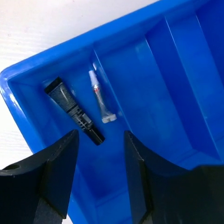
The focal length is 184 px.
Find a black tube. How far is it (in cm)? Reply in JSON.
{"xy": [71, 107], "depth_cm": 23.1}
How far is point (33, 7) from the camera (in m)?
0.23
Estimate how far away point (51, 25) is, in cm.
23.0
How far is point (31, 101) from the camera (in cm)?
18.4
